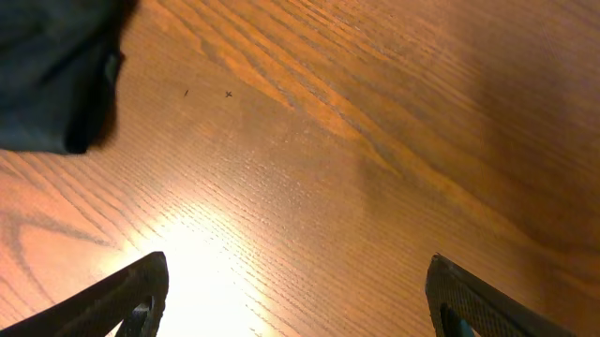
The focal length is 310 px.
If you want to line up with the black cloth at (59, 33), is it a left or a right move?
left
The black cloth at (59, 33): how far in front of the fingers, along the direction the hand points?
22 centimetres
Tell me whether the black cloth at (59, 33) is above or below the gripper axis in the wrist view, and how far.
up: 7 centimetres
